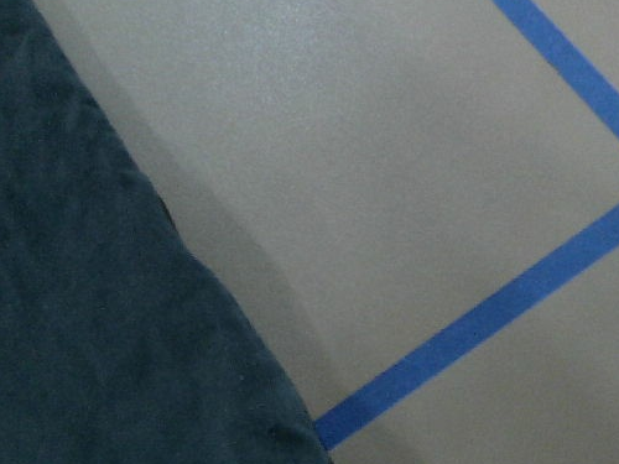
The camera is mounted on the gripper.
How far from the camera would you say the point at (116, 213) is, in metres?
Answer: 0.20 metres.
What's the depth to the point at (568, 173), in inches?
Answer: 7 inches.
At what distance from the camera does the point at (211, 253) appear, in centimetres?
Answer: 20 centimetres.
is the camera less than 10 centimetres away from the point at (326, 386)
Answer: No.
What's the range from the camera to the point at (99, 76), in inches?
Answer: 9 inches.
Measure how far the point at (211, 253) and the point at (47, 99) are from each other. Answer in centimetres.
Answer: 9 centimetres.
